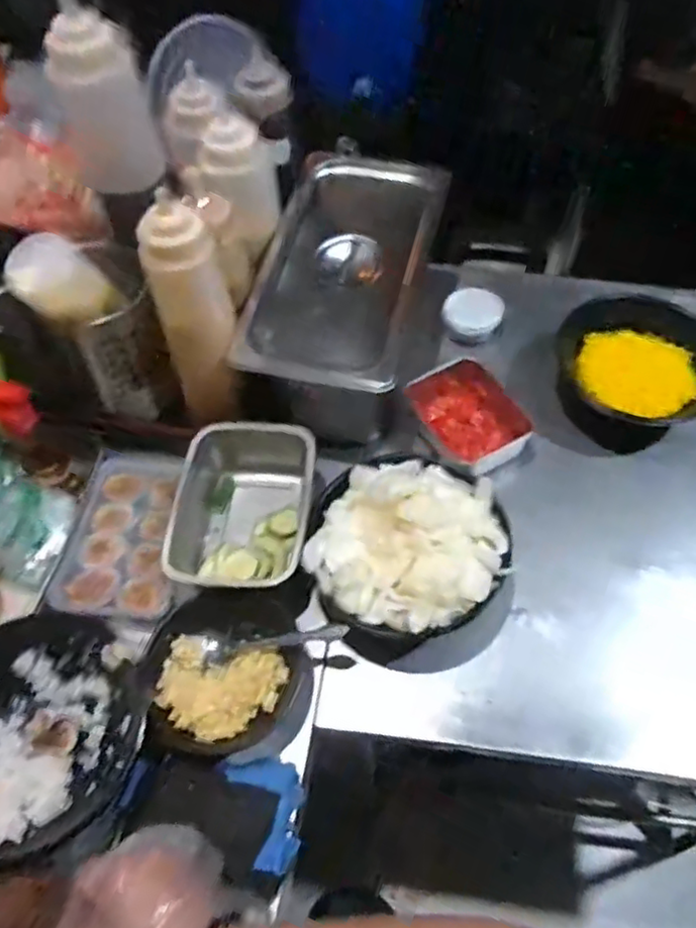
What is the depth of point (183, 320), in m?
0.605
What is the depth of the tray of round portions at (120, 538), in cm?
68.1
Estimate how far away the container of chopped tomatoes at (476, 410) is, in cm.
76.8
